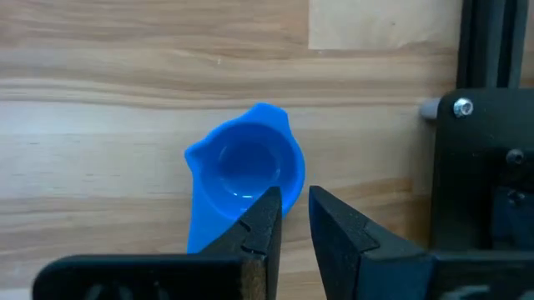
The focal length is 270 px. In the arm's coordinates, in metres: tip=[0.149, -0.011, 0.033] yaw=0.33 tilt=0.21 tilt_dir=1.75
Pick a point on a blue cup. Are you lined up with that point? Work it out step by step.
Blue cup: pixel (246, 177)
Going straight down, the gripper lands at: (292, 181)
Error right in the image ≈ -0.023 m
Error up in the image ≈ 0.000 m
Image right, in the arm's axes = (cos(yaw), sin(yaw)) = (cos(0.33), sin(0.33)) = (0.946, 0.324)
Image up, in the arm's axes = (-sin(yaw), cos(yaw)) = (-0.324, 0.946)
Move = error right × image right + error up × image up = -0.023 × (0.946, 0.324) + 0.000 × (-0.324, 0.946) = (-0.022, -0.007) m
Goal = tip + move = (0.149, -0.011) + (-0.022, -0.007) = (0.127, -0.018) m
Length of the move = √((-0.022)² + (-0.007)²) = 0.023 m
Lined up (within 0.02 m)? 0.023 ≥ 0.02, so no
